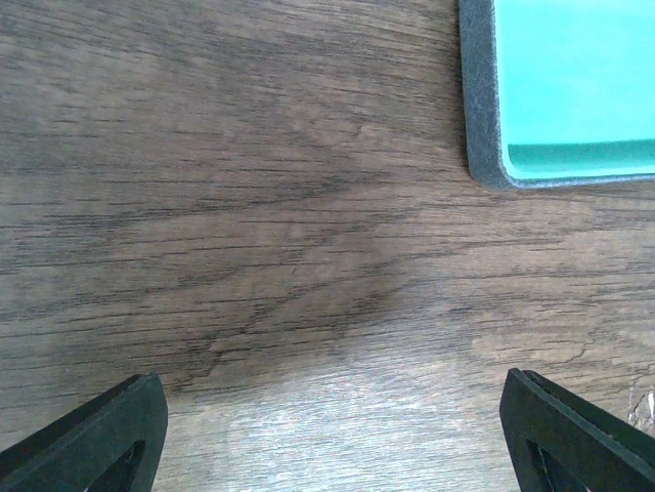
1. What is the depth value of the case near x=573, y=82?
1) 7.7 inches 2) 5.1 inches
2
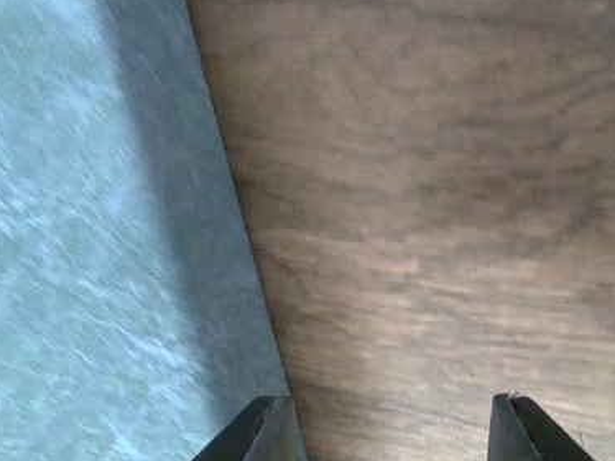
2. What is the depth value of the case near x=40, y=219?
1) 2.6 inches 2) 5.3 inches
2
